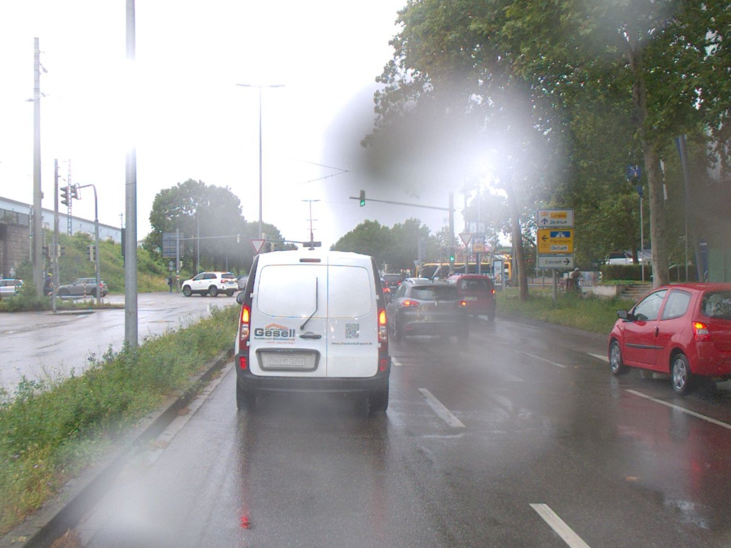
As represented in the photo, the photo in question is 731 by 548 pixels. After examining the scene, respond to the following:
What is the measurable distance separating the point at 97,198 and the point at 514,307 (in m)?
22.9

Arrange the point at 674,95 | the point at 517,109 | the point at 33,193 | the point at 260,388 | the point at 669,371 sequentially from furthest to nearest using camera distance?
the point at 33,193, the point at 517,109, the point at 674,95, the point at 669,371, the point at 260,388

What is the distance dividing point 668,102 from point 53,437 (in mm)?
16783

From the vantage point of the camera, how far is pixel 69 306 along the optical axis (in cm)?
4214

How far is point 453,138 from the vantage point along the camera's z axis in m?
36.1

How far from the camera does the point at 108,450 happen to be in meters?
6.33

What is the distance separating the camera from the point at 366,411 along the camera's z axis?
29.5ft

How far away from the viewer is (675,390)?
11436mm

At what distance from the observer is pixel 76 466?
575 cm

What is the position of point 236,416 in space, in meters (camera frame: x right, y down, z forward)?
(-1.36, 1.44, 8.82)

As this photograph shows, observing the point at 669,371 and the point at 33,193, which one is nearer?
the point at 669,371

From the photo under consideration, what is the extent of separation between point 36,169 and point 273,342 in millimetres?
36599

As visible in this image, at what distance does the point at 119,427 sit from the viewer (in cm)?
689

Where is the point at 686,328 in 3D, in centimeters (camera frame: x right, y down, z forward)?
(434, 70, 1159)

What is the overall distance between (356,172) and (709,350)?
17.7 ft

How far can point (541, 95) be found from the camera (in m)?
28.1

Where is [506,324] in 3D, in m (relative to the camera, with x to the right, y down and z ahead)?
(5.66, 1.93, 34.22)

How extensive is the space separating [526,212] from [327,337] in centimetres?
2622

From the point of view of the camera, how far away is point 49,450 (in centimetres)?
576

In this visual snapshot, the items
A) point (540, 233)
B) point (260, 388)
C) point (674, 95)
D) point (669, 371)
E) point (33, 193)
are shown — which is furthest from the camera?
point (33, 193)

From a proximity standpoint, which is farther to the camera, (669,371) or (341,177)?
(669,371)

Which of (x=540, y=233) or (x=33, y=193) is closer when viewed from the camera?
(x=540, y=233)

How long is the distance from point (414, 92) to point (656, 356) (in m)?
28.0
